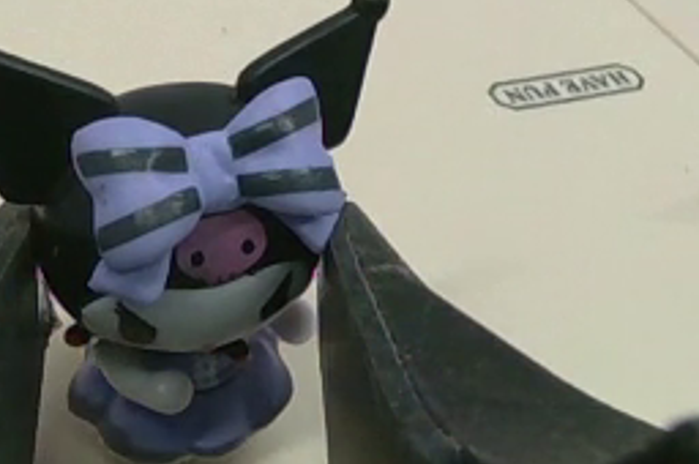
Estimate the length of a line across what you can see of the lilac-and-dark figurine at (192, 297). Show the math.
Physical size ≈ 4.9 cm
Edge pixels: (171, 86), (208, 458)
Apparent size = sqrt((208 - 171)^2 + (458 - 86)^2) = 374 px
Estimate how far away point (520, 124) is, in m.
0.23
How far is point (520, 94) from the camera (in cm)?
24.5
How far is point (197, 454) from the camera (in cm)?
14.0
